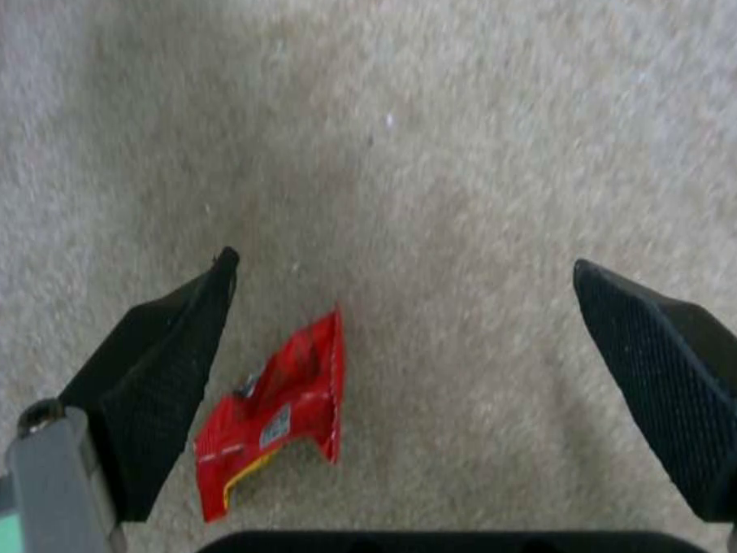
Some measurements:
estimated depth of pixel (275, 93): 21.7 centimetres
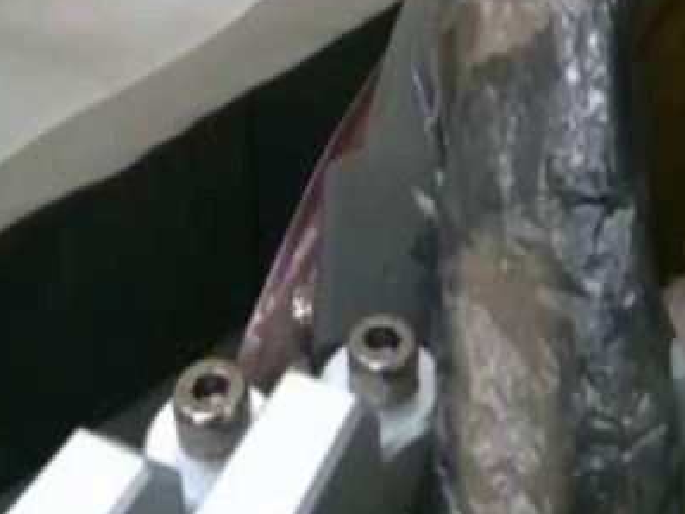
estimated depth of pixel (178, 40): 25.2 centimetres
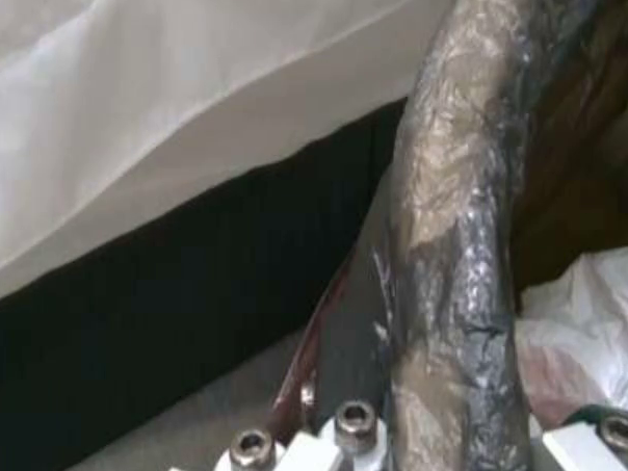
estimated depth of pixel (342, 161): 31.5 centimetres
